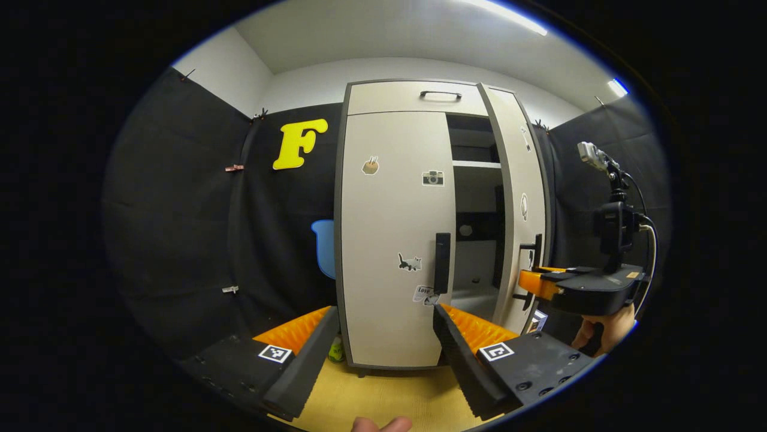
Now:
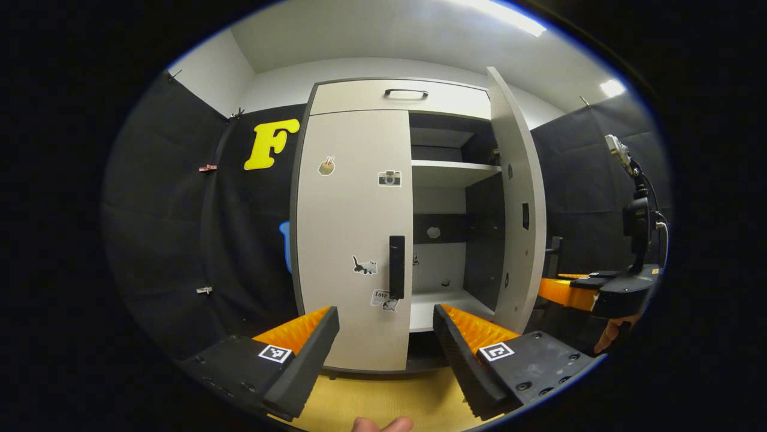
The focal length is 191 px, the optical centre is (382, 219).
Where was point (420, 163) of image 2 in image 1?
[460, 163]
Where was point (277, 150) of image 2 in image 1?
[306, 149]
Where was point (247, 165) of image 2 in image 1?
[275, 165]
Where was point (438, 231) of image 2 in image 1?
[470, 229]
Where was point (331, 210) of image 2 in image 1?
[377, 209]
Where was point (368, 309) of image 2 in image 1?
[410, 305]
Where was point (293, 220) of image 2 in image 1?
[338, 218]
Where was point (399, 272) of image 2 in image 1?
[444, 268]
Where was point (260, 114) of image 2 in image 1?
[286, 115]
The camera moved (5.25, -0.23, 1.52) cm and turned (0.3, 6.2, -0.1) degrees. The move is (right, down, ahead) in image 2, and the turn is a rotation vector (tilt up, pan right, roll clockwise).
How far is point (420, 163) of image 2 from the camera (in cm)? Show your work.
Match in image 1: (460, 163)
Lens distortion: too large to triangulate
Estimated depth ≈ 44.5 cm
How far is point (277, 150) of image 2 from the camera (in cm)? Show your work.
Match in image 1: (306, 149)
Lens distortion: too large to triangulate
Estimated depth ≈ 79.0 cm
